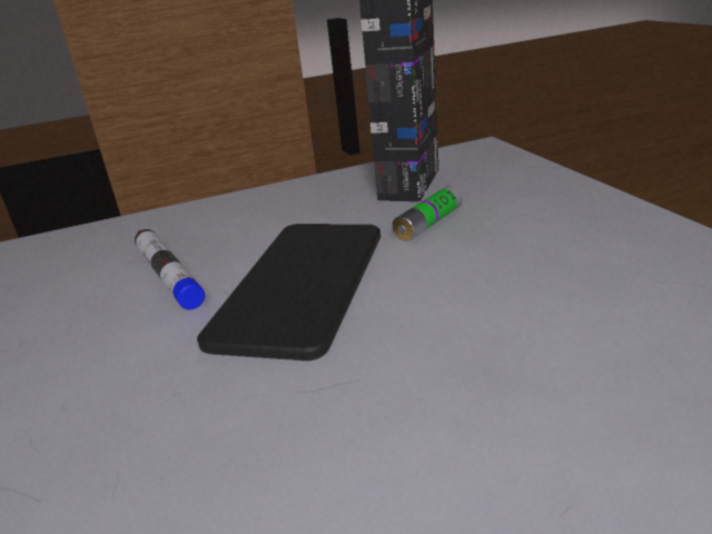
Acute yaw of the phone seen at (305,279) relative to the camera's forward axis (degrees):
17
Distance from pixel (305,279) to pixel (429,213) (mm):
108
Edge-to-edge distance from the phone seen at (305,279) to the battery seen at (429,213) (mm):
9
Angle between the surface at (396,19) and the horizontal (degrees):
90
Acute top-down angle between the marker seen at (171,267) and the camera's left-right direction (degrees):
58
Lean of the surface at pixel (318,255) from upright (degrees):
90
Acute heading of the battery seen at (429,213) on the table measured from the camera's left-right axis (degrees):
51
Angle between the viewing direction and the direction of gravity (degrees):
62
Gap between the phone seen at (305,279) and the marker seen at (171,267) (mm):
16
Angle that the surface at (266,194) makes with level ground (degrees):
0
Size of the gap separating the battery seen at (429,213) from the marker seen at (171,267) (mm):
134
